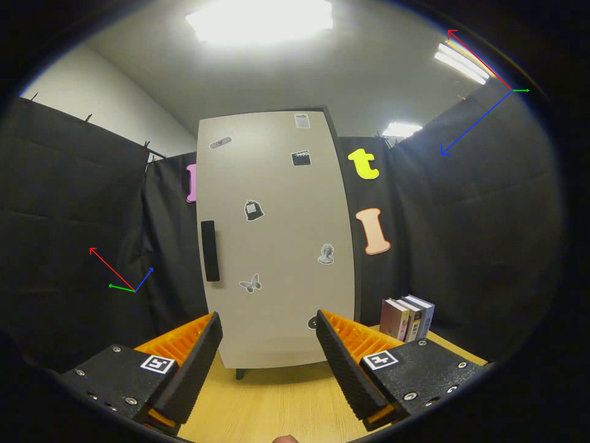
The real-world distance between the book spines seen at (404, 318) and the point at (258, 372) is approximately 52.0cm.
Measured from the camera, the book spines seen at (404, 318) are 49.1cm away.
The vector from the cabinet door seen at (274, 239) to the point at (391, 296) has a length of 99.7cm.
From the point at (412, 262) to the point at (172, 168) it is 170.5cm.
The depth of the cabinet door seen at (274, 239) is 42.3cm.
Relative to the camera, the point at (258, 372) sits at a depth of 47.7cm.
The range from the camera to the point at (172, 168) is 115.6cm.
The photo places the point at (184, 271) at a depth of 94.2cm.
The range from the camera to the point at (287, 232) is 43.1cm.
